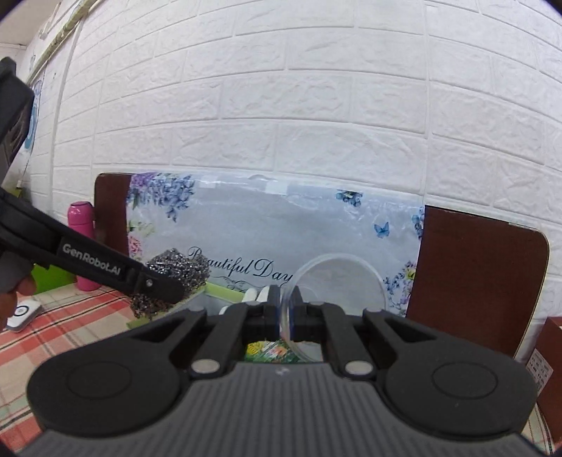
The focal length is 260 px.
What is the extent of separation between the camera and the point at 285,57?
0.32 meters

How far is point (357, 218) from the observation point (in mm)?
301

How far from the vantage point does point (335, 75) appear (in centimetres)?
30.4

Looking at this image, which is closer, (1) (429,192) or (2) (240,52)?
(1) (429,192)

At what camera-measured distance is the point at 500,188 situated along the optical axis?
25.0cm

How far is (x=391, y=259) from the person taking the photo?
29.2cm

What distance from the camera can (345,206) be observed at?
30.4cm

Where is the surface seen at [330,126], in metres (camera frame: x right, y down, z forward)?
(0.064, -0.131, 0.319)

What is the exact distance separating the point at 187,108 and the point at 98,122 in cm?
31.3

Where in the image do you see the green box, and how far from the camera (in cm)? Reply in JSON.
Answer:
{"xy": [225, 292], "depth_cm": 37.3}

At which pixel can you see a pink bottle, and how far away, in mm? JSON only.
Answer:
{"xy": [81, 225], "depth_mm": 433}

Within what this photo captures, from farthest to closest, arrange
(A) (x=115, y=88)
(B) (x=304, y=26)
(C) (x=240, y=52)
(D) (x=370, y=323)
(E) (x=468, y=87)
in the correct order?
(A) (x=115, y=88) > (C) (x=240, y=52) > (B) (x=304, y=26) > (E) (x=468, y=87) > (D) (x=370, y=323)

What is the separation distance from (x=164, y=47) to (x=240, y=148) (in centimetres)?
30.1

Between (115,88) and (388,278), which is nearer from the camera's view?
(388,278)

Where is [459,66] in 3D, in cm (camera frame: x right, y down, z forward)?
(24.0, -21.6, 24.1)

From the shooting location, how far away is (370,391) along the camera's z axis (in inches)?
1.84

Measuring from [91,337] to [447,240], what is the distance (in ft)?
1.74

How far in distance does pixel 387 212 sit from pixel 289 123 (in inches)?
6.87

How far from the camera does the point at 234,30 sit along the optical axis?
1.118 ft
